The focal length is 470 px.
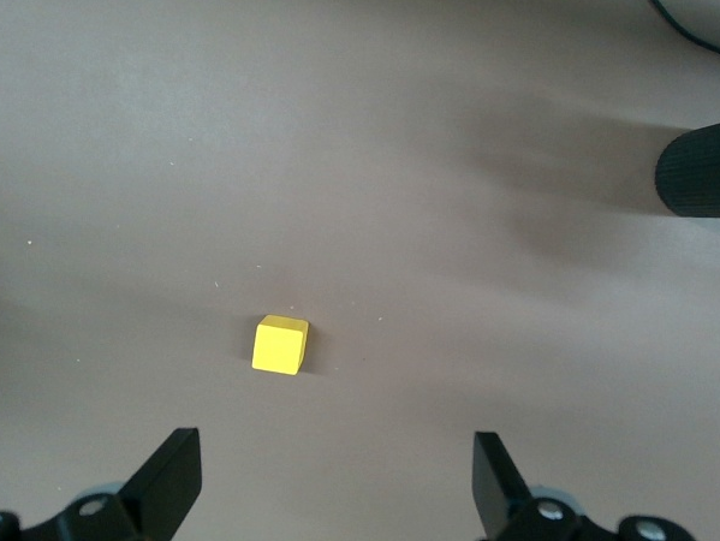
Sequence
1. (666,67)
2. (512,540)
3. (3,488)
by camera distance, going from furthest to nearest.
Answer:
(3,488) → (666,67) → (512,540)

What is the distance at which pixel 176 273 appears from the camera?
0.541m

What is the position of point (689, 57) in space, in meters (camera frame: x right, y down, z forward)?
(0.354, -0.229, 0.487)

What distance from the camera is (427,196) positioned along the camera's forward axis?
51.8 centimetres

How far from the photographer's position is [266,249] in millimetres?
533

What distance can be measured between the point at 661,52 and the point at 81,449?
814 millimetres

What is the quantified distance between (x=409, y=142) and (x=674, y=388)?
0.430 meters

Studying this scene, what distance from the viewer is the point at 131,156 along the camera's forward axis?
1.716 feet

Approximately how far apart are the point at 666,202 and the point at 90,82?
649mm

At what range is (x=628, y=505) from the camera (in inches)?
22.20

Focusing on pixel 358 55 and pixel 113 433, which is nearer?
pixel 358 55

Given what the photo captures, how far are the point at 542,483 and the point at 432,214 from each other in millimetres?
360

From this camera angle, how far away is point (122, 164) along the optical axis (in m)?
0.525

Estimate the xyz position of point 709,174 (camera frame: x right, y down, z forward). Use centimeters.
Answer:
(31.8, -8.7, 41.1)

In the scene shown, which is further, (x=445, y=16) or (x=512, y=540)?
(x=445, y=16)

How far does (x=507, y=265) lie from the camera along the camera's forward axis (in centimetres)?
52.6

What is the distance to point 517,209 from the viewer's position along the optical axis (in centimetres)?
51.7

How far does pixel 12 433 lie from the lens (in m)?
0.577

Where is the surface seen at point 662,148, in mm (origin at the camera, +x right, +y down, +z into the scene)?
(335, -135, 502)

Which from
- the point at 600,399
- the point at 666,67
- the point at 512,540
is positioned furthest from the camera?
the point at 600,399

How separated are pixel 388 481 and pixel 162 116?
19.78 inches

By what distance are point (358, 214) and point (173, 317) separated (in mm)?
248
